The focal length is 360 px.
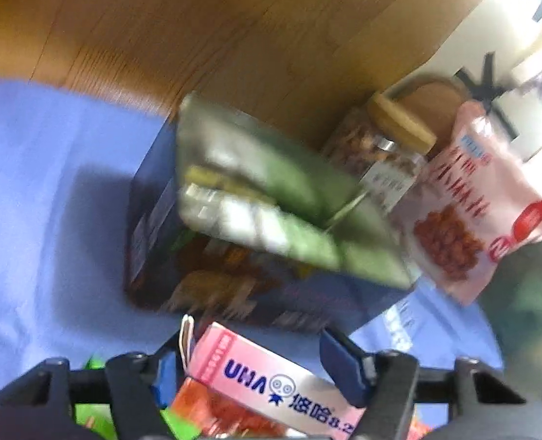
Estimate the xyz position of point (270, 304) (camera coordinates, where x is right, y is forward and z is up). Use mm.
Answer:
(0, 226, -54)

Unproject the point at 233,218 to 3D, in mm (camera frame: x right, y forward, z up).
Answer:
(-18, 176, 1)

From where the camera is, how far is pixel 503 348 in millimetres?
555

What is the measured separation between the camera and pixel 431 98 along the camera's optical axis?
0.416m

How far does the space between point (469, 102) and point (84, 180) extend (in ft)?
1.525

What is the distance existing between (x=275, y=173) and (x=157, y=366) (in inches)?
6.62

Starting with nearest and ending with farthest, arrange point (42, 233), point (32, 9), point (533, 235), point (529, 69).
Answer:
point (42, 233)
point (32, 9)
point (529, 69)
point (533, 235)

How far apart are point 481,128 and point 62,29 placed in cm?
49.9

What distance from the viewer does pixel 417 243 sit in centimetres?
48.5

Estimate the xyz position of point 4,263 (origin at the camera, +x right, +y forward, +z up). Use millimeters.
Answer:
(-144, 155, -20)

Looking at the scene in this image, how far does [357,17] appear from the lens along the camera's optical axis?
0.310 m

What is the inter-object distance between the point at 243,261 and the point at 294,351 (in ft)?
0.350

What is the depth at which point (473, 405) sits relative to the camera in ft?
0.210

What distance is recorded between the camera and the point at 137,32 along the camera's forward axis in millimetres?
283

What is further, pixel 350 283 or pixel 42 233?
pixel 350 283

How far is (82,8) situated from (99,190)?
0.173 m

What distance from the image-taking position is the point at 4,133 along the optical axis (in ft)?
0.665

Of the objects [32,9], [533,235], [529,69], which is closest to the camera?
[32,9]

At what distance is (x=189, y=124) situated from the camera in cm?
21.2

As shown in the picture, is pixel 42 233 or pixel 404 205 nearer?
pixel 42 233

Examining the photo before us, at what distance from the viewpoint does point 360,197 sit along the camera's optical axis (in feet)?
1.074

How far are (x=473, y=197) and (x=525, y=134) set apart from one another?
24.9 centimetres

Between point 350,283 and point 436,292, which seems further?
point 436,292
